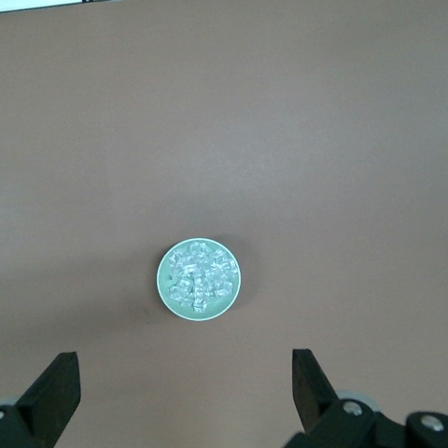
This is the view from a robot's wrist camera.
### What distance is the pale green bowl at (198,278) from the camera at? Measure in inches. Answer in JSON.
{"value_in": 23}

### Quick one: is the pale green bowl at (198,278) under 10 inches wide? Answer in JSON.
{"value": true}

